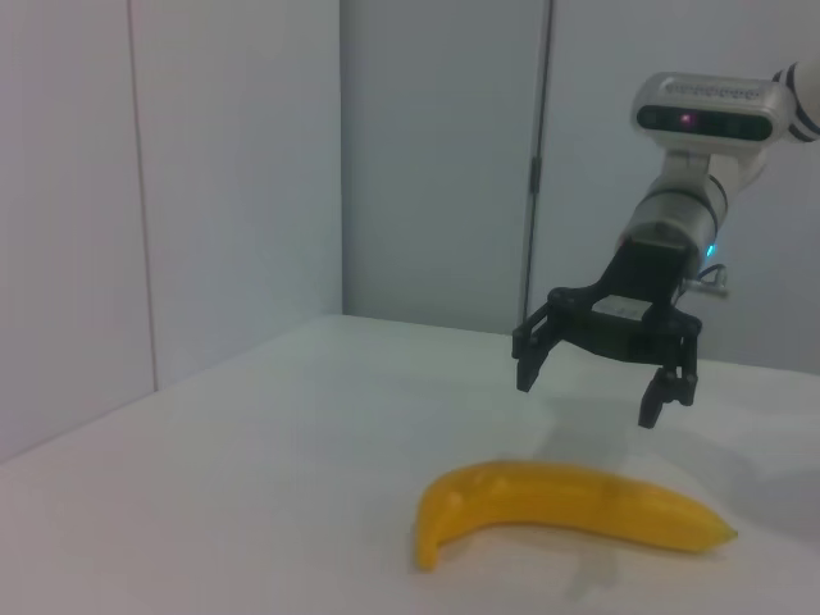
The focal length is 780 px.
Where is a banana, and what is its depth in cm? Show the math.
Location: (563, 506)
Endpoints: (415, 519), (695, 500)
Apparent size = √((695 − 415)² + (519 − 500)²) = 281 px
Physical size ≈ 17.7 cm
Depth = focal length × physical size ÷ apparent size = 780 × 17.7 ÷ 281 = 49.1 cm
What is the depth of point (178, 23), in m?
0.69
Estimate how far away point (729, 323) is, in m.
0.91
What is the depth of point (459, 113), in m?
0.95
